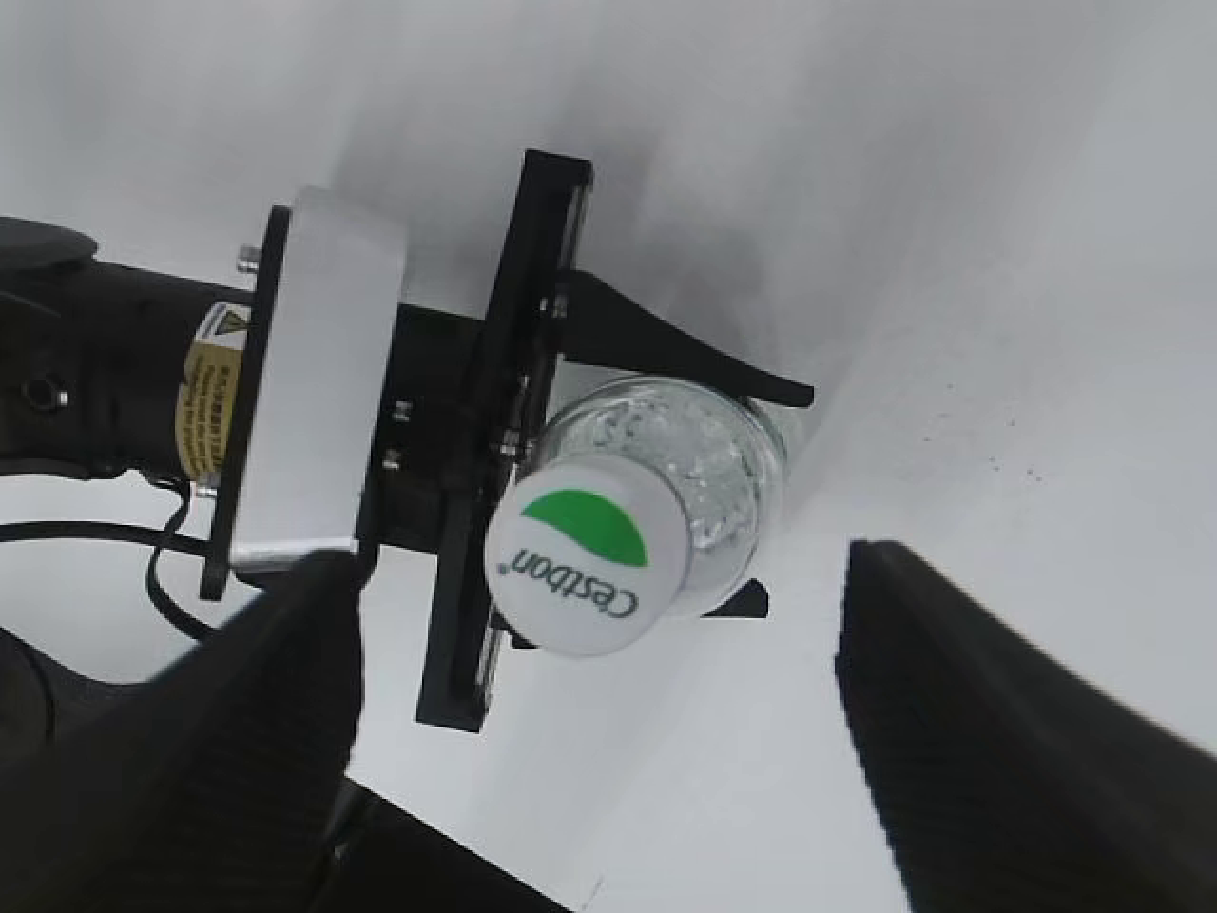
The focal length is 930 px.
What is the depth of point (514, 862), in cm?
36.1
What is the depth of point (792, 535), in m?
0.318
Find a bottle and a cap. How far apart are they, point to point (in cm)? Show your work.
Bottle: pixel (643, 508), depth ~ 14.7 cm
Cap: pixel (590, 543), depth ~ 14.6 cm
Gap across the image ~ 1.0 cm
Depth gap = 14.7 - 14.6 = 0.1 cm
Total distance = sqrt(gap across the image**2 + depth gap**2) = sqrt(1.0**2 + 0.1**2) = 1.0 cm
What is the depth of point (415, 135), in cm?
32.8
